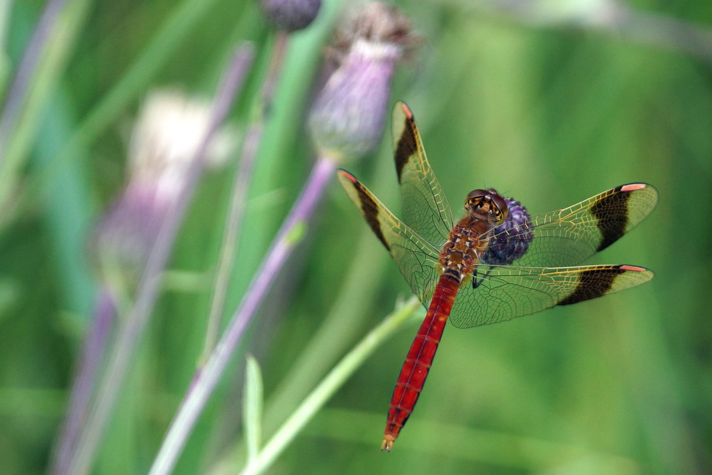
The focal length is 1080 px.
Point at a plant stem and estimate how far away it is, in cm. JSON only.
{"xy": [242, 194], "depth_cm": 11.1}
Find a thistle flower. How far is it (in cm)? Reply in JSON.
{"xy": [151, 178], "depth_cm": 14.2}
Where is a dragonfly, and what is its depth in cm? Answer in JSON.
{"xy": [489, 253], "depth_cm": 12.2}
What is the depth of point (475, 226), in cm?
12.5
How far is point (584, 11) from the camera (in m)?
0.178
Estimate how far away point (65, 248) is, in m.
0.150
